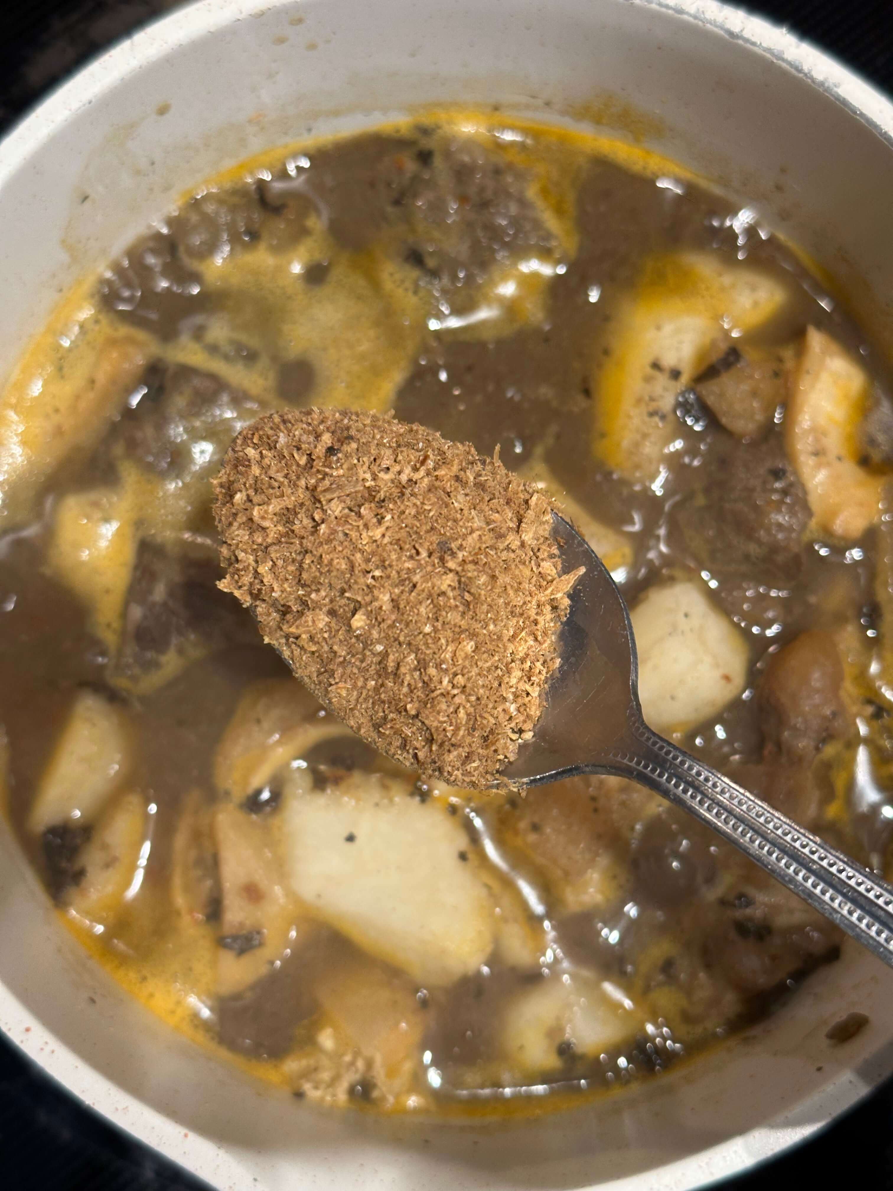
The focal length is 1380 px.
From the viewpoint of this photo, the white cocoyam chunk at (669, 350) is 251 millimeters away.
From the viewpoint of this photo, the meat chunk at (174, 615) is 250 millimeters away.
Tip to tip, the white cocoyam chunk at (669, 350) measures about 42 millimeters.
